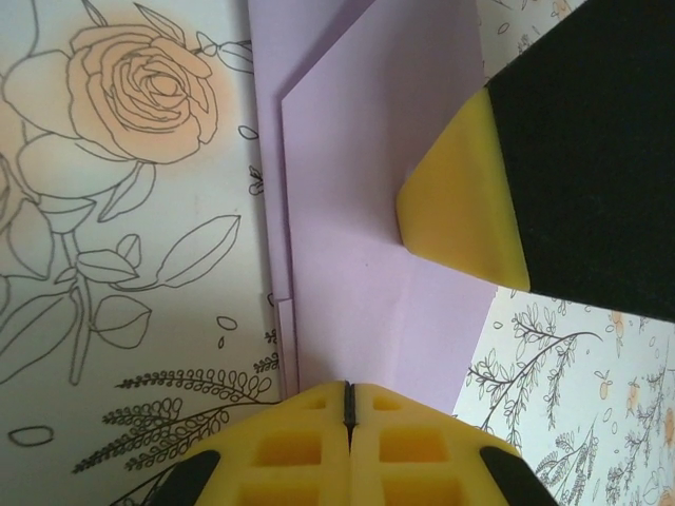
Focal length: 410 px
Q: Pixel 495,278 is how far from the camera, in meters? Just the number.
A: 0.072
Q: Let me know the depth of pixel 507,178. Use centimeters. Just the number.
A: 6.9
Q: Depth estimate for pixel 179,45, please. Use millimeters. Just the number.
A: 80
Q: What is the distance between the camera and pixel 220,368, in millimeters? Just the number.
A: 81
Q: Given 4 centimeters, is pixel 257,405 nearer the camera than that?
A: nope
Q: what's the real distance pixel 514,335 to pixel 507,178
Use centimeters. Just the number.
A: 9.8
